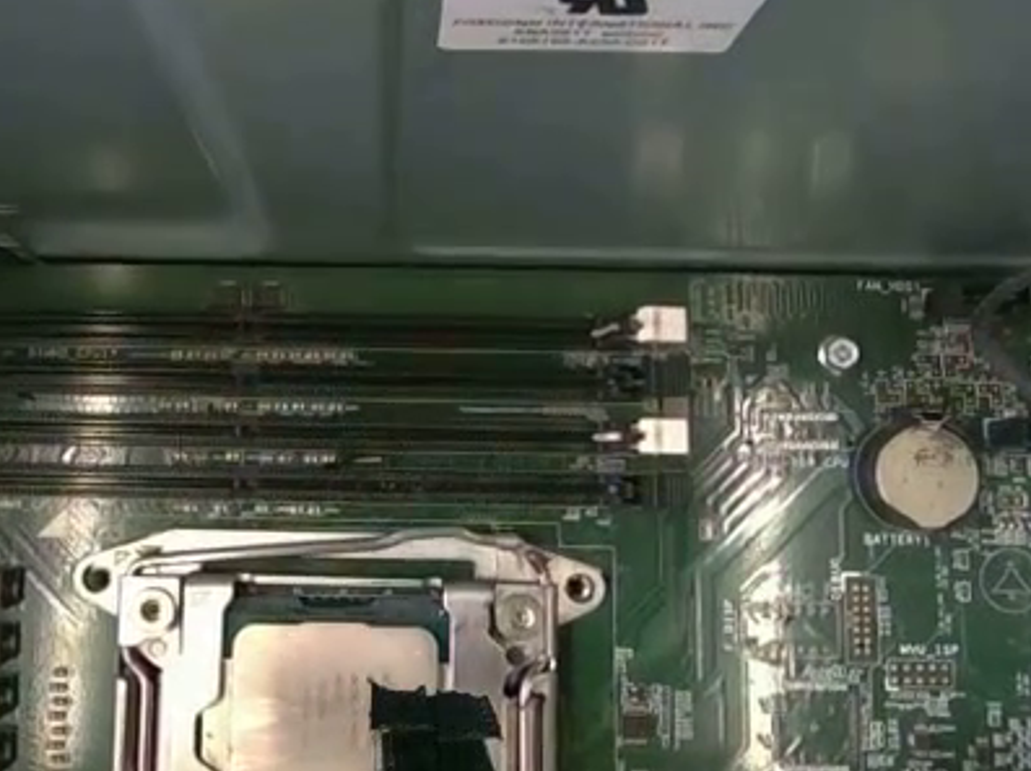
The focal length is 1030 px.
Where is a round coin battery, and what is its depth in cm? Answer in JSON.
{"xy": [912, 473], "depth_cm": 19.8}
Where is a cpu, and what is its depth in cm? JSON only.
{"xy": [294, 707], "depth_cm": 19.2}
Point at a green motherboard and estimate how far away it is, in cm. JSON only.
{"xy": [762, 564], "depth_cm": 20.2}
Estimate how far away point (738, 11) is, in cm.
9.8
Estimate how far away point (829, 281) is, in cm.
20.9
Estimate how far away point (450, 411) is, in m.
0.20
